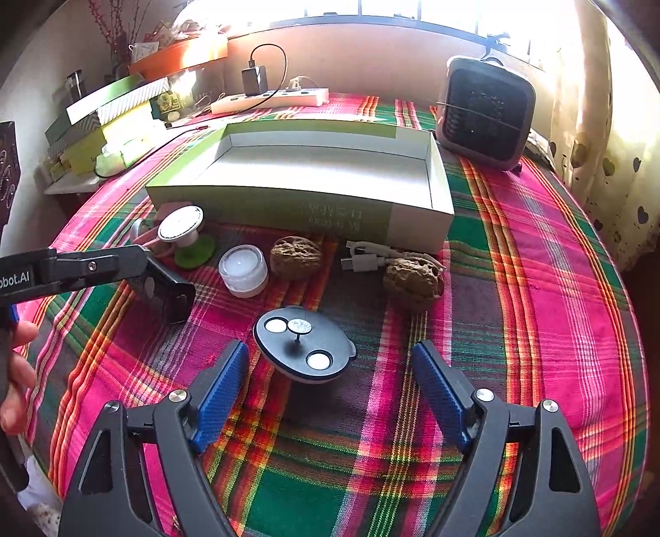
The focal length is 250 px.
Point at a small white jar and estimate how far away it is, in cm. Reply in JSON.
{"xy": [243, 271], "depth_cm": 13.3}
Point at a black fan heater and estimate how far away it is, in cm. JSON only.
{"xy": [487, 112], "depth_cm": 19.8}
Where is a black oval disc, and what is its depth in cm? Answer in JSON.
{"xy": [303, 347], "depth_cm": 10.4}
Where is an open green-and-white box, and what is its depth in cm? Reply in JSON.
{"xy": [314, 165], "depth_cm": 23.4}
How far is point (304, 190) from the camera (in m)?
0.146
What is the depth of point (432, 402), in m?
0.086
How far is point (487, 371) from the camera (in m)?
0.109
